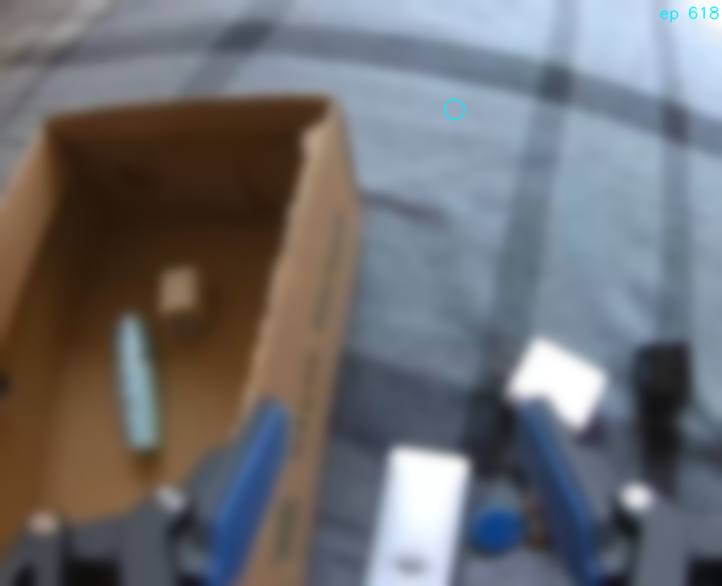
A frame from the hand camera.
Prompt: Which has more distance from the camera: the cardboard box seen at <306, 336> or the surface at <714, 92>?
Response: surface at <714, 92>

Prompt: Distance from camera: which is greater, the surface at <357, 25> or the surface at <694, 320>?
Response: surface at <357, 25>

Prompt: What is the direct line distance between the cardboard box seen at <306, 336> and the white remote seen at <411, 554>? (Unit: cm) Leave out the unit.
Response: 12.9

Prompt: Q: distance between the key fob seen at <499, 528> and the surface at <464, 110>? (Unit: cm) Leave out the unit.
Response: 30.3

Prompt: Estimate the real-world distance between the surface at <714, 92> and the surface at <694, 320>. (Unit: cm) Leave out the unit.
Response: 26.9

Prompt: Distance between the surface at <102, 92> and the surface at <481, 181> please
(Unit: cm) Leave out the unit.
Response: 41.0

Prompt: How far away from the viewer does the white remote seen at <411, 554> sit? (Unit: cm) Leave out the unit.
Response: 21.6

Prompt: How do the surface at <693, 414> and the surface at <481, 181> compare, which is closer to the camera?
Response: surface at <693, 414>

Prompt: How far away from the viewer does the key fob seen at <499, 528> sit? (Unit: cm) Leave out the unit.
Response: 22.7

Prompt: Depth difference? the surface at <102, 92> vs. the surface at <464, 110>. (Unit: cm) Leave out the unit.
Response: 7.4

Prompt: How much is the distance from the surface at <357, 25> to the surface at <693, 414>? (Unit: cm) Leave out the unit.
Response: 43.7

